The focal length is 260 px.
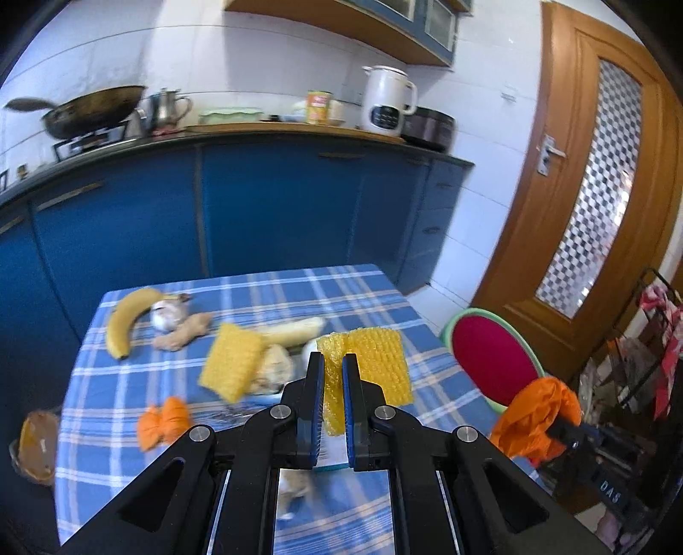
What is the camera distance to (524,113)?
2.568ft

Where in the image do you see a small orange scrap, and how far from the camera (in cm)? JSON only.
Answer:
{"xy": [164, 423], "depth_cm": 19.7}

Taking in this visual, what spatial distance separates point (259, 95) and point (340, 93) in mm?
421

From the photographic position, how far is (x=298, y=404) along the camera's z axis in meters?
0.083

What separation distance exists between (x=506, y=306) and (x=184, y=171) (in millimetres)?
1380

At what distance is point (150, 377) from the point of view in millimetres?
255

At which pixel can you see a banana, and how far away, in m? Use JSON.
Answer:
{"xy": [126, 322], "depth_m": 0.290}

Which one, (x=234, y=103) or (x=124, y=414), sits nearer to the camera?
(x=124, y=414)

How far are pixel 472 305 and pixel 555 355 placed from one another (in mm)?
567

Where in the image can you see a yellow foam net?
(376, 363)

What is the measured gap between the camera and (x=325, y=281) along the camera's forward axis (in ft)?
1.565

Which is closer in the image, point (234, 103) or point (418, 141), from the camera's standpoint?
point (234, 103)

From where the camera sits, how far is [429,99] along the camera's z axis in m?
1.122

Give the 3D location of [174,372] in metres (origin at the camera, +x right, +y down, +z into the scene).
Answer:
(-0.198, 0.100, 0.270)

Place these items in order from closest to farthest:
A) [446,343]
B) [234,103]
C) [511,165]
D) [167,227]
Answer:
[446,343]
[167,227]
[234,103]
[511,165]

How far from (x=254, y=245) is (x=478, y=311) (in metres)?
0.537

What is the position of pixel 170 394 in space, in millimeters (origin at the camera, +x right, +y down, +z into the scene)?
(-192, 119, 245)

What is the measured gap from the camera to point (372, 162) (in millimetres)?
731

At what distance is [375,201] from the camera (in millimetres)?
838

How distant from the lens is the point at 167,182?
405 mm
